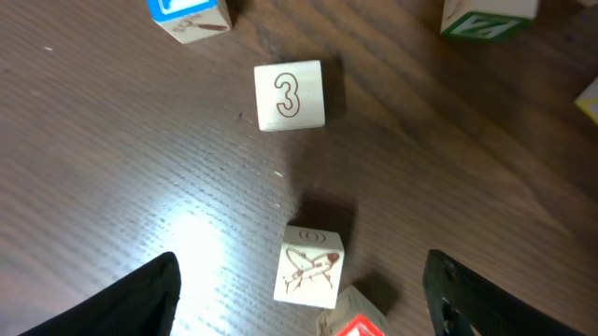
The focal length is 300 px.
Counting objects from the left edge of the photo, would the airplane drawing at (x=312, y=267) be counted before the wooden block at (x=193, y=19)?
no
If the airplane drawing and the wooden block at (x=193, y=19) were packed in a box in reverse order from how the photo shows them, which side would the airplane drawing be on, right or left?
left
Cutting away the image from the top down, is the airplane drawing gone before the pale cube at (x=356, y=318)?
yes
